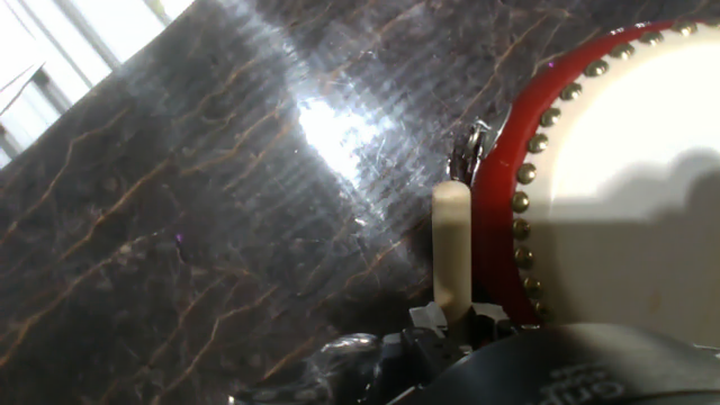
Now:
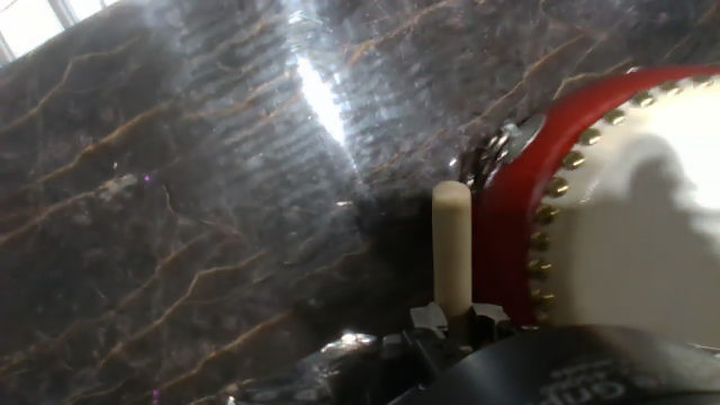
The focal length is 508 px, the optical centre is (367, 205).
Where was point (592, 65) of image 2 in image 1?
[562, 45]
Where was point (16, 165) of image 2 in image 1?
[38, 247]
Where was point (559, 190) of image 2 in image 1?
[530, 176]
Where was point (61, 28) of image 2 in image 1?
[58, 115]
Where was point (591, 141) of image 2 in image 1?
[552, 120]
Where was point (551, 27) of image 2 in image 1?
[512, 16]
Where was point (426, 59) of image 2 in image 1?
[396, 72]
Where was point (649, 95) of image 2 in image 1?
[603, 62]
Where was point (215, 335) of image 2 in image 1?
[243, 375]
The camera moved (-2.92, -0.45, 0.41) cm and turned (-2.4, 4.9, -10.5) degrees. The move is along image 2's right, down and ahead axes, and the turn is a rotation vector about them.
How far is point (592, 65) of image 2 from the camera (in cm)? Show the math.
Same point in image 1: (562, 45)
Lens distortion: small
Corrected for the turn = (562, 45) rotated by (2.4, -4.9, 10.5) degrees = (543, 61)
Parallax in x = 543 - 592 = -49 px
Pixels from centre = 543 - 367 = 176 px
Depth = (focal length × move right - pixels from centre × move ahead) / parallax = (508 × (-2.92) - 176 × 0.41) / (-49) = (-1483.36 - 72.16) / (-49) = -1555.52 / (-49) = 31.7 cm
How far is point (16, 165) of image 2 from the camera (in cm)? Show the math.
Same point in image 1: (38, 247)
Lens distortion: small
Corrected for the turn = (38, 247) rotated by (2.4, -4.9, 10.5) degrees = (-28, 159)
Parallax in x = -28 - 16 = -44 px
Pixels from centre = -28 - 367 = -395 px
Depth = (focal length × move right - pixels from centre × move ahead) / parallax = (508 × (-2.92) - (-395) × 0.41) / (-44) = (-1483.36 - (-161.95)) / (-44) = -1321.41 / (-44) = 30.0 cm
